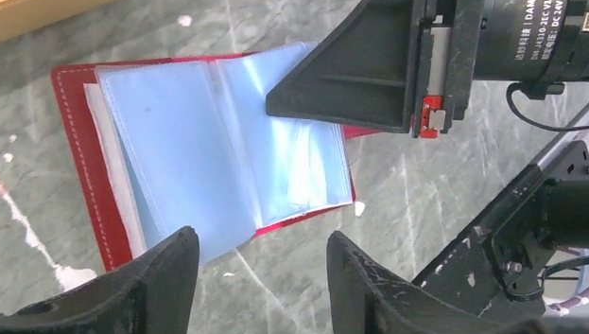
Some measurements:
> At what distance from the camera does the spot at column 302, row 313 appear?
approximately 0.249 meters
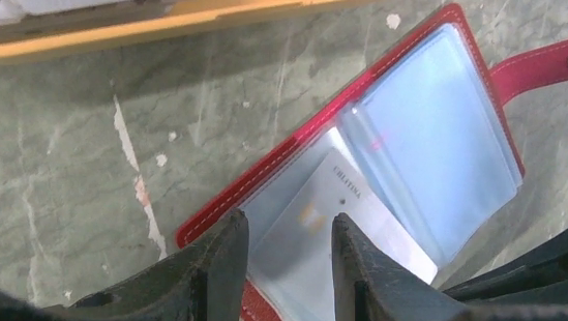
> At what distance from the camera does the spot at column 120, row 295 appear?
approximately 0.080 meters
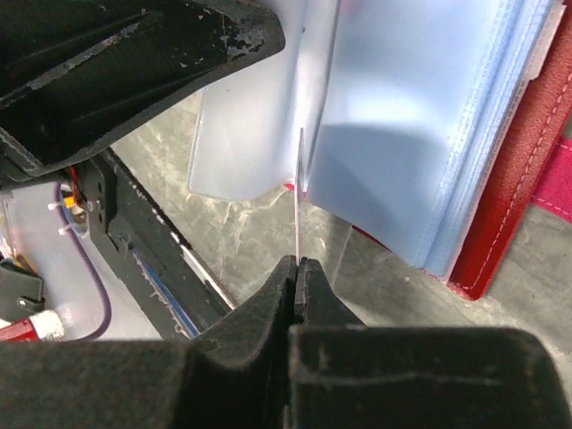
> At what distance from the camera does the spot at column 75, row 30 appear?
approximately 0.113 meters
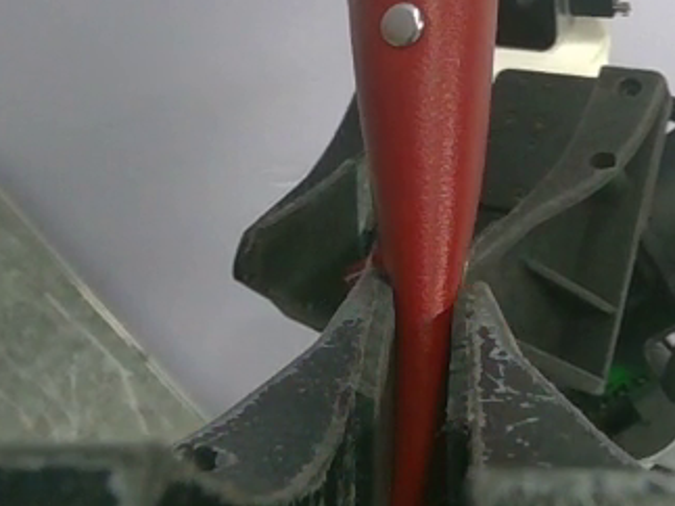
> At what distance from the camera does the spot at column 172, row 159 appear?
approximately 0.878 meters
